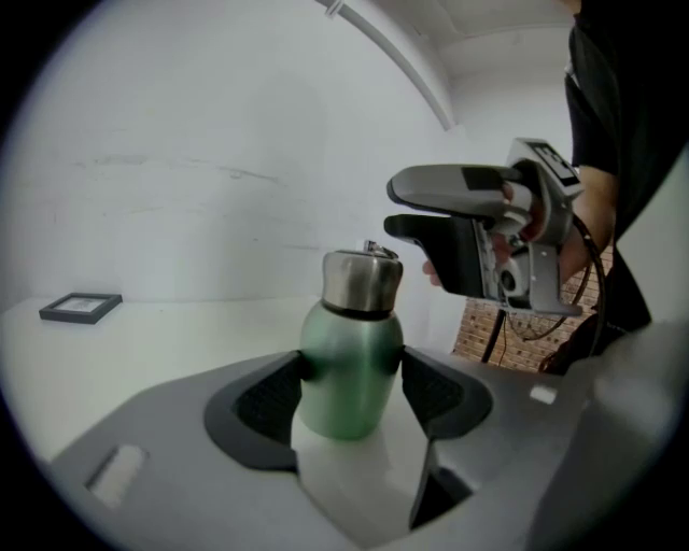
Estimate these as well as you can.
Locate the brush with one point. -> I don't see the brush anywhere in the frame.
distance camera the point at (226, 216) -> About 286 mm
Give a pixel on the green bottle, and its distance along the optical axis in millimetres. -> (348, 382), 97 mm
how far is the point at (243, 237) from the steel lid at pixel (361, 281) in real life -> About 334 mm
